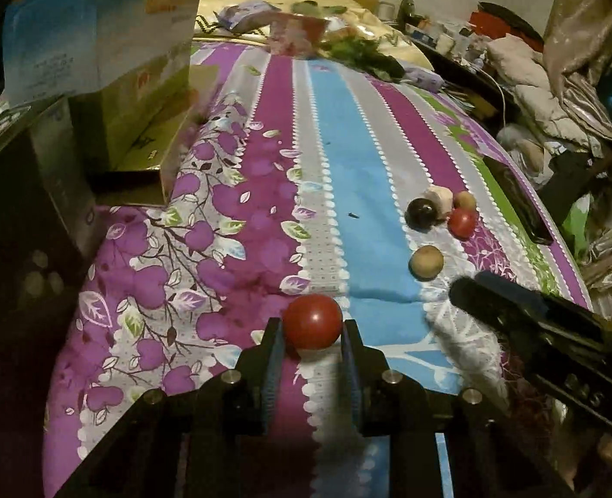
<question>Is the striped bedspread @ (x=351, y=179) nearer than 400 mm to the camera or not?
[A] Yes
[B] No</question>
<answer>A</answer>
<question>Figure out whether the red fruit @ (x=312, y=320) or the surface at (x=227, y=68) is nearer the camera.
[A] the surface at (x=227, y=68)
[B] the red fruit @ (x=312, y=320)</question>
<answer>B</answer>
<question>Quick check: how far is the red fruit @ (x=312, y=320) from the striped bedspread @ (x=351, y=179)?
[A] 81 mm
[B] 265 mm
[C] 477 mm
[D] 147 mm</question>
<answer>D</answer>
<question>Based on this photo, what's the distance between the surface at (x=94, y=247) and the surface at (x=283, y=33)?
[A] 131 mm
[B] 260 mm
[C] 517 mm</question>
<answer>C</answer>
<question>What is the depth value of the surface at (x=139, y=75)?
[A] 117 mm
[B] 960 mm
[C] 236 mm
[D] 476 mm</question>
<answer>A</answer>
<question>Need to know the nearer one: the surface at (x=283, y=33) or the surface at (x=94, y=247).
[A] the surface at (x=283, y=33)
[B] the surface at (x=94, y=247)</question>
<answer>B</answer>
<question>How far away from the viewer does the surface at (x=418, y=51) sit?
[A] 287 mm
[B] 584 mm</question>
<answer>B</answer>
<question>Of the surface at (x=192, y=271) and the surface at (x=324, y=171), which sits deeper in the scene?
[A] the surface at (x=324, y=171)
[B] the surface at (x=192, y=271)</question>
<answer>A</answer>
